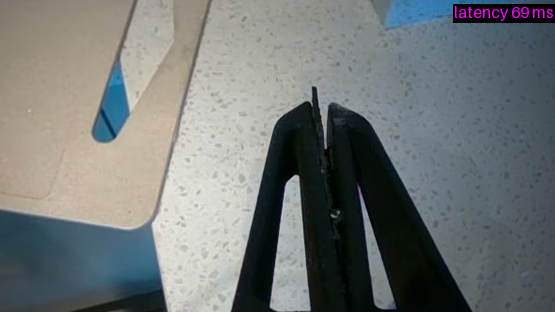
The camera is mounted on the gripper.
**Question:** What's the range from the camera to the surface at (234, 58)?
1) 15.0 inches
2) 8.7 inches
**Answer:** 1

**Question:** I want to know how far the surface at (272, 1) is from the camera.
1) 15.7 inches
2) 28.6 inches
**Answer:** 1

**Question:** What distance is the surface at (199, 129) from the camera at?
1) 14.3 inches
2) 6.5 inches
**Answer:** 1

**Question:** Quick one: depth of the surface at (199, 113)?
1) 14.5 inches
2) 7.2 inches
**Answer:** 1

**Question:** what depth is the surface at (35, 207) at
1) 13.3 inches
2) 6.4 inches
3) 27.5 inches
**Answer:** 1

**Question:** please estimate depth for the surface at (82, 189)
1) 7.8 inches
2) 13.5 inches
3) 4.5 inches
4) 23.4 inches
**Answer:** 2

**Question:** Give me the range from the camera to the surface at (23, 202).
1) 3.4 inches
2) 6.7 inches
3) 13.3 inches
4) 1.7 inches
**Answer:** 3

